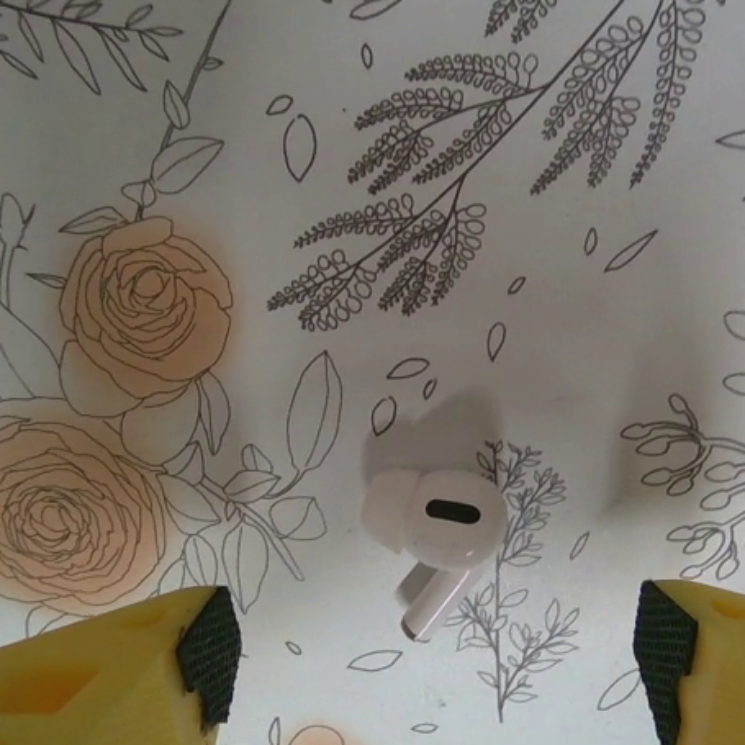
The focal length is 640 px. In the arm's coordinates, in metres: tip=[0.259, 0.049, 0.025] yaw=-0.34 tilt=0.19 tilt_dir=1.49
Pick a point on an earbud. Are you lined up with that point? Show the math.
Earbud: at (442, 516)
Spot straight below the gripper: (441, 557)
Error right in the image ≈ 0.001 m
Error up in the image ≈ 0.013 m
Image right, in the arm's axes = (cos(yaw), sin(yaw)) = (cos(-0.34), sin(-0.34)) = (0.943, -0.333)
Image up, in the arm's axes = (-sin(yaw), cos(yaw)) = (0.333, 0.943)
Move = error right × image right + error up × image up = 0.001 × (0.943, -0.333) + 0.013 × (0.333, 0.943) = (0.005, 0.012) m
Target = tip + move = (0.259, 0.049) + (0.005, 0.012) = (0.264, 0.061) m
Length of the move = √(0.005² + 0.012²) = 0.013 m
Lined up (within 0.02 m)? 0.013 < 0.02, so yes
